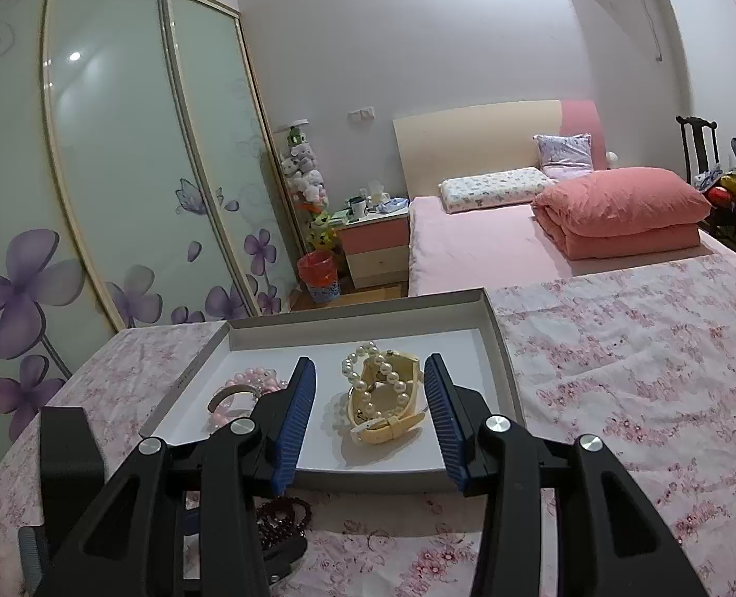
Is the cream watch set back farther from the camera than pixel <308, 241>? No.
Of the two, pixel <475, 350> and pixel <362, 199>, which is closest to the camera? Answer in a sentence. Pixel <475, 350> and pixel <362, 199> differ in depth, and the closer of them is pixel <475, 350>.
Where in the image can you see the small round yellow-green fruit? I can't spot any small round yellow-green fruit.
